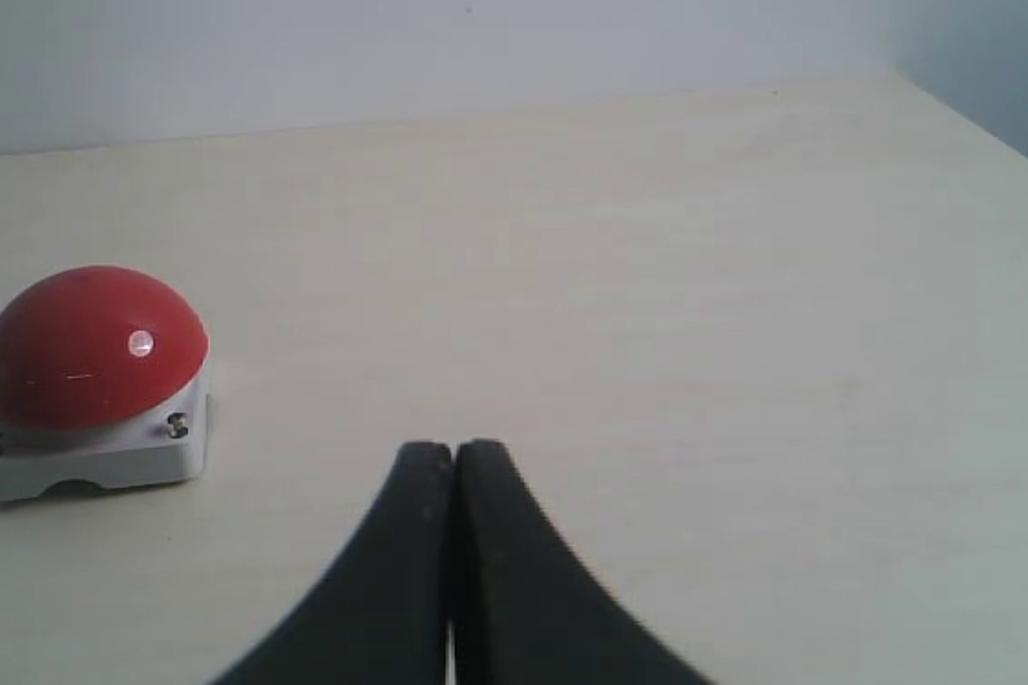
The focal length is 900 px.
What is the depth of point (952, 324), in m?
0.457
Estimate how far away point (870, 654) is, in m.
0.306
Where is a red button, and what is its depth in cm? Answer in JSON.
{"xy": [92, 344], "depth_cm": 35.6}
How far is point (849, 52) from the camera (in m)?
0.715
